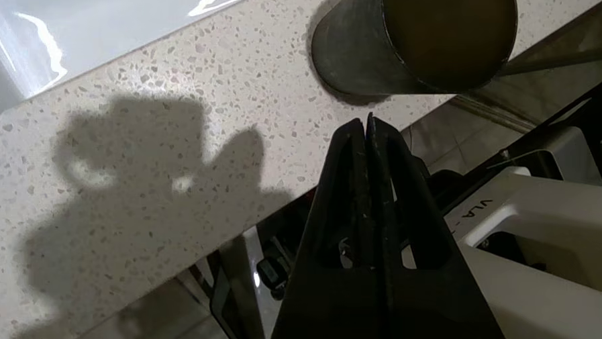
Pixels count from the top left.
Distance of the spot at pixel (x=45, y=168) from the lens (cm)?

26.2 cm.

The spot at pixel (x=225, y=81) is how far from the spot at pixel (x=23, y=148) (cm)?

12.2 cm.

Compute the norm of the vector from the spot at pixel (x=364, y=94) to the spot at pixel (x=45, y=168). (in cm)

19.8 cm.

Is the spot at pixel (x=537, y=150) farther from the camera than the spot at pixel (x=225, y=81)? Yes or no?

Yes.

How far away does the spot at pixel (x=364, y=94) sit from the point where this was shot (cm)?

28.5 cm.

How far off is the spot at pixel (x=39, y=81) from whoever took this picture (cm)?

28.2 cm.

